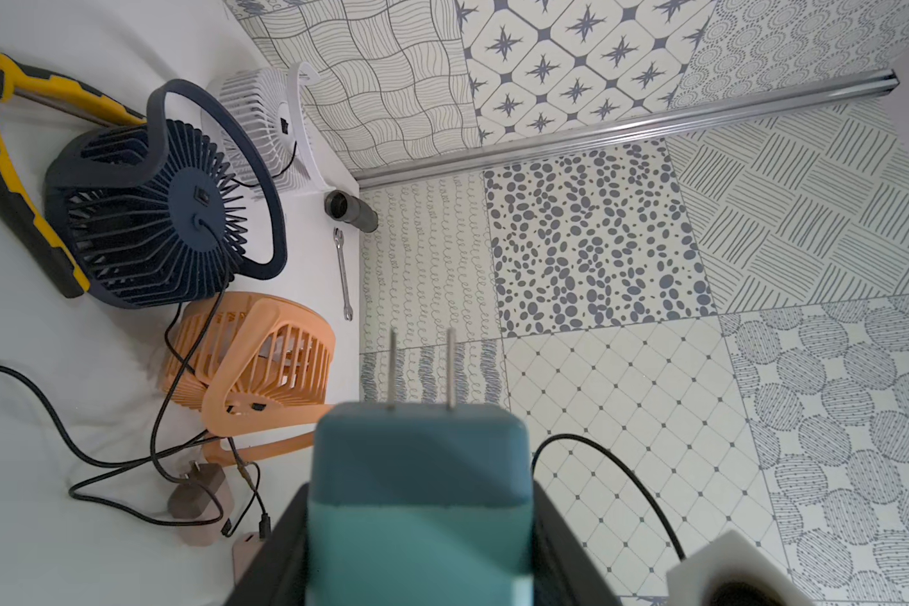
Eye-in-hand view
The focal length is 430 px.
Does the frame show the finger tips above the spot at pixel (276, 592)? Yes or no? Yes.
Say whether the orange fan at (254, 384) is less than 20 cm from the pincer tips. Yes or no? No.
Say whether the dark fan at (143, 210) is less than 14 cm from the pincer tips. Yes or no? No.
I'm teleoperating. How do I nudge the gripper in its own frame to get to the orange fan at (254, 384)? 13.0 cm left, 14.8 cm down, 20.2 cm forward.
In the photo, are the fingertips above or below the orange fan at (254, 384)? Below.
